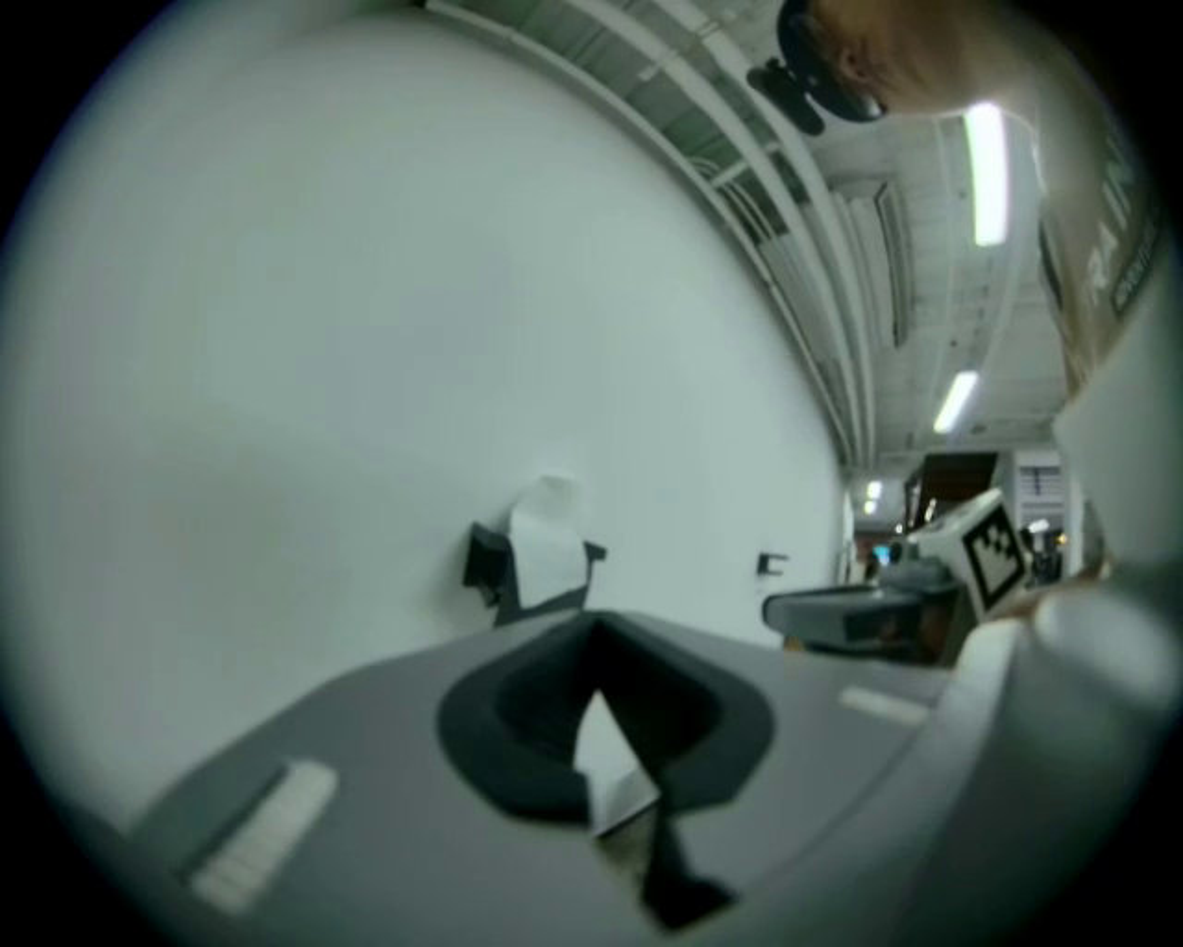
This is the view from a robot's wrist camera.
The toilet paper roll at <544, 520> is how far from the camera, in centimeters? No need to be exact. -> 37 centimeters.
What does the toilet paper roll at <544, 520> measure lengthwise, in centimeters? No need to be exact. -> 16 centimeters.
